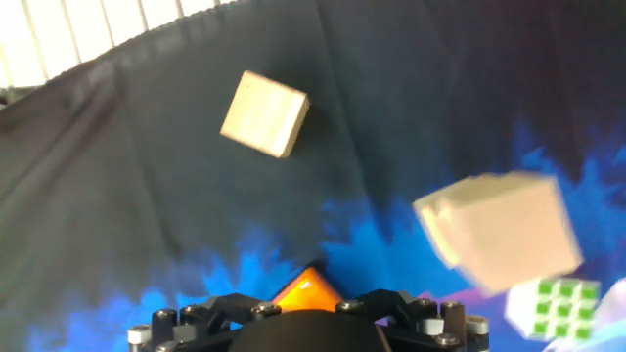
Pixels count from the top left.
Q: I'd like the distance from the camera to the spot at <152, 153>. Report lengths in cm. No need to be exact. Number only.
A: 46
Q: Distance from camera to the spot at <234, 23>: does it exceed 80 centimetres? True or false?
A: False
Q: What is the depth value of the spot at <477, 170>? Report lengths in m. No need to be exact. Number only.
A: 0.45
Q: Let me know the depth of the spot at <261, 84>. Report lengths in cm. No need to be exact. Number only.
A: 39
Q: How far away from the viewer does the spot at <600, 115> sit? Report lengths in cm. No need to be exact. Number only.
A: 44
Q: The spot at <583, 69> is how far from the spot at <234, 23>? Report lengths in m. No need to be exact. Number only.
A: 0.35
